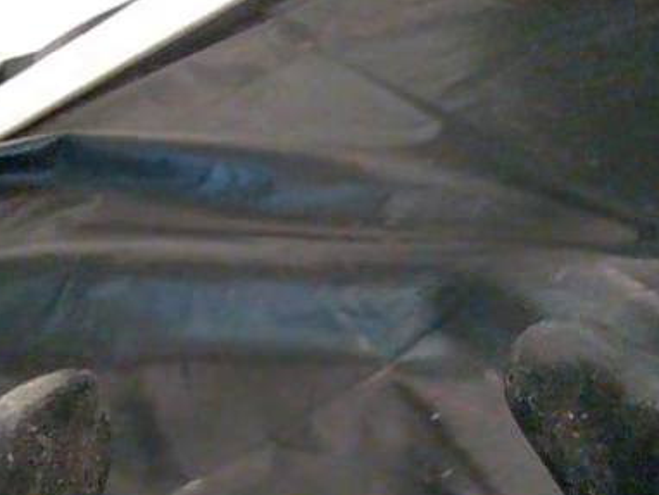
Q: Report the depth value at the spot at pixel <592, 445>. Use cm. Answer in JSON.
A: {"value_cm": 8.6}
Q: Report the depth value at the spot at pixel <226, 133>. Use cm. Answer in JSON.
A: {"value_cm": 35.6}
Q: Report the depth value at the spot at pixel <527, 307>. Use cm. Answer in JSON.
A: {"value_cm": 23.8}
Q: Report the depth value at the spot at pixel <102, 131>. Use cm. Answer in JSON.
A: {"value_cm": 38.5}
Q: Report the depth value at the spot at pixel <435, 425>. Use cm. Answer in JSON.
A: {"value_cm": 21.6}
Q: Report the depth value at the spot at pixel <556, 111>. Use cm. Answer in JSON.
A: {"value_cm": 30.8}
